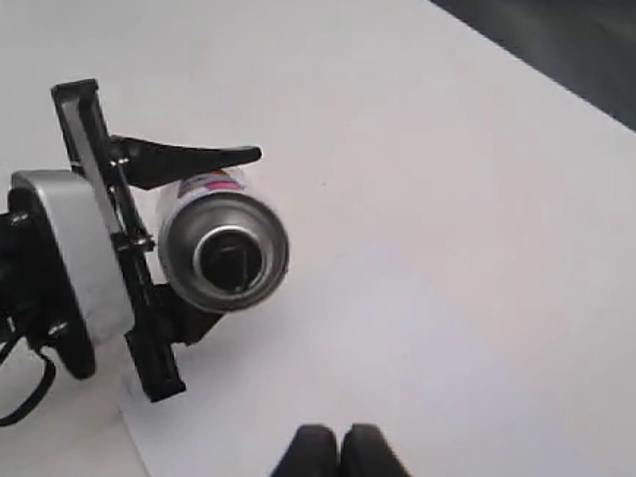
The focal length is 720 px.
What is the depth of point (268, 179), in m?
0.60
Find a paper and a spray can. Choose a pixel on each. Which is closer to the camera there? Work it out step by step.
Paper: at (356, 343), depth ≈ 48.5 cm
Spray can: at (222, 243), depth ≈ 32.7 cm
Compare the depths: 32.7 < 48.5
Closer: spray can
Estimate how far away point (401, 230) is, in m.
0.54
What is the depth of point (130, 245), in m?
0.36
